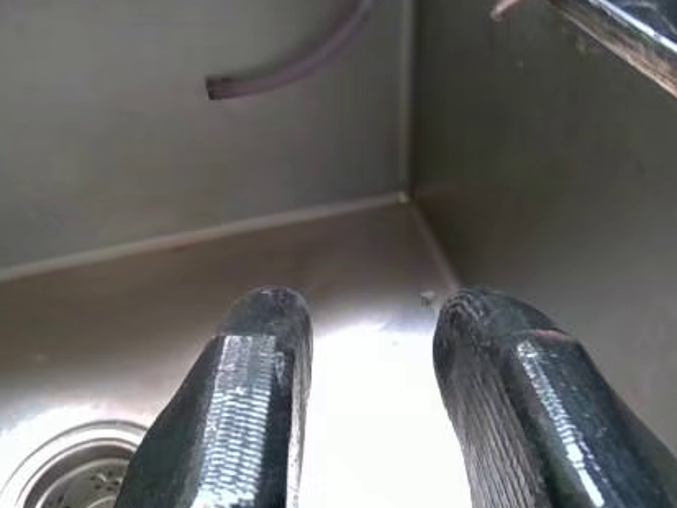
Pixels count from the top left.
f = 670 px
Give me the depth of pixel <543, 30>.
around 0.284 m
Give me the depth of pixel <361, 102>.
around 0.471 m
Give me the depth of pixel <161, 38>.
around 0.409 m
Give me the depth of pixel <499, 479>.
around 0.072 m
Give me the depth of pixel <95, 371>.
around 0.432 m
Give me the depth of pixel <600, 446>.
around 0.061 m
